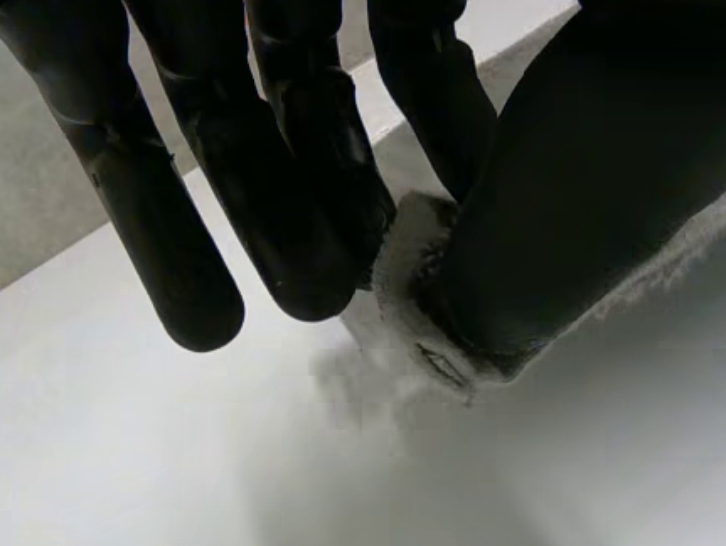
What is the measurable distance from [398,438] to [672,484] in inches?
3.98

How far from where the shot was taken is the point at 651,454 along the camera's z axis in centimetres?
19.7

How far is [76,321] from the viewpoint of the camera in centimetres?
48.7

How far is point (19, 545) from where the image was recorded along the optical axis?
1.031ft

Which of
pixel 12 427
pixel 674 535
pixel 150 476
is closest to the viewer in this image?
pixel 674 535

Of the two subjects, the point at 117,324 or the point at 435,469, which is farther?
the point at 117,324

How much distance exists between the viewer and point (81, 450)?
35.1cm

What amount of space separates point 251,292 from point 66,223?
1.052ft

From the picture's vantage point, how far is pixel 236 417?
1.014 feet

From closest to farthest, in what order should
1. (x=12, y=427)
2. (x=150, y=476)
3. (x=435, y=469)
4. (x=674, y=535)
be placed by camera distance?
(x=674, y=535), (x=435, y=469), (x=150, y=476), (x=12, y=427)

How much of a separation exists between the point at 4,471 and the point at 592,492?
0.329 m

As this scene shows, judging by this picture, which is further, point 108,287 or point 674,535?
point 108,287

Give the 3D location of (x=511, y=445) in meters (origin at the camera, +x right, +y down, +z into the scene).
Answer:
(0.052, 0.060, 0.224)

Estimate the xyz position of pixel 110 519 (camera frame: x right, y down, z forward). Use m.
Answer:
(-0.115, 0.112, 0.296)

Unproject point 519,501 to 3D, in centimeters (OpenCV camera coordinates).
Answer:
(5.1, 7.4, 20.6)

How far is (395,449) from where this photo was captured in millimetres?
248

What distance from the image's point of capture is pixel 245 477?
0.902 ft

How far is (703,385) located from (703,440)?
0.071ft

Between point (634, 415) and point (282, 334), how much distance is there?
7.39 inches

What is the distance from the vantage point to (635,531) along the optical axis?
0.182 m

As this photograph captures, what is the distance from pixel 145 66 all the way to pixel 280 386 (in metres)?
0.398

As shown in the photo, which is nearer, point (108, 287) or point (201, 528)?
point (201, 528)

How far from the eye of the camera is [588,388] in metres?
0.227
